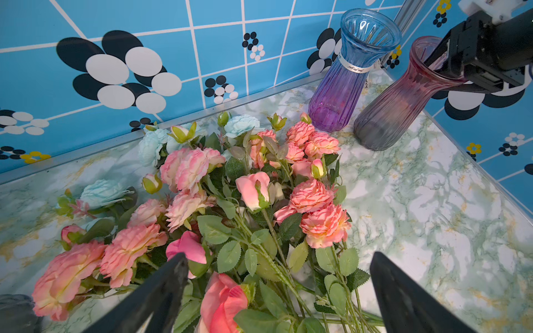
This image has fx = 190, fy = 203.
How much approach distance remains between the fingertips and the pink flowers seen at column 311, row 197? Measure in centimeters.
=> 17.7 centimeters.
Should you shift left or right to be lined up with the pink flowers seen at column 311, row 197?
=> Right.
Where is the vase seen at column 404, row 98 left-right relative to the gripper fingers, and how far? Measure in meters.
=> Right 0.242 meters.
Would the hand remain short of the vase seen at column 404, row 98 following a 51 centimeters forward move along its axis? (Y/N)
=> N.
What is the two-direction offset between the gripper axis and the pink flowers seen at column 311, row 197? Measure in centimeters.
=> Right 5.9 centimeters; down 10.1 centimeters.
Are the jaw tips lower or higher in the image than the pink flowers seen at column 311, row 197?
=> Lower.
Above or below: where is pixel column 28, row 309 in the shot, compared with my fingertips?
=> Below.
